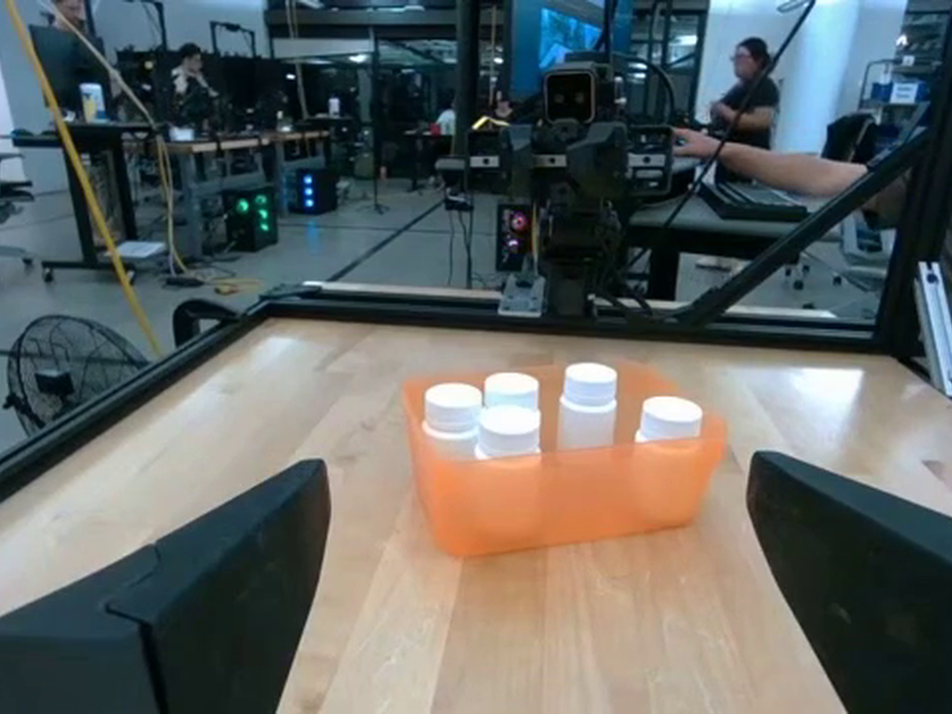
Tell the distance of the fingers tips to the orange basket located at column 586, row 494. 26.9 centimetres
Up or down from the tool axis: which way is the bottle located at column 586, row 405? down
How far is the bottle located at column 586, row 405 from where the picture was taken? 43.6 centimetres
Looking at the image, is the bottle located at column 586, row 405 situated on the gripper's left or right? right
